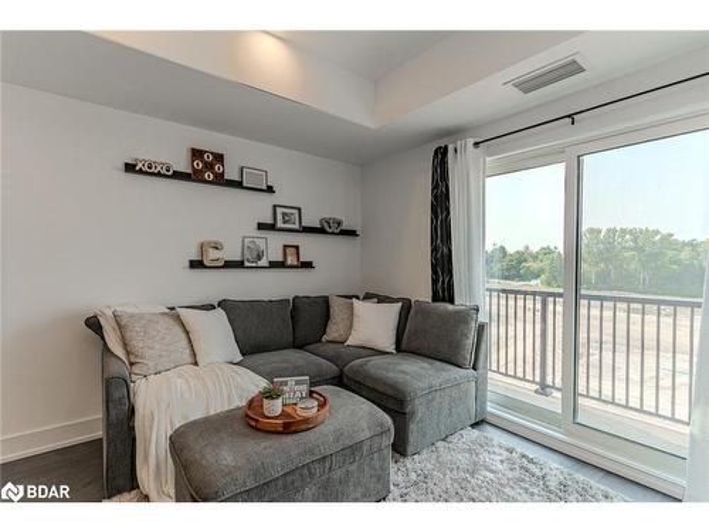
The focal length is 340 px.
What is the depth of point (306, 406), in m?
1.56
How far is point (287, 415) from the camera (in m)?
1.49
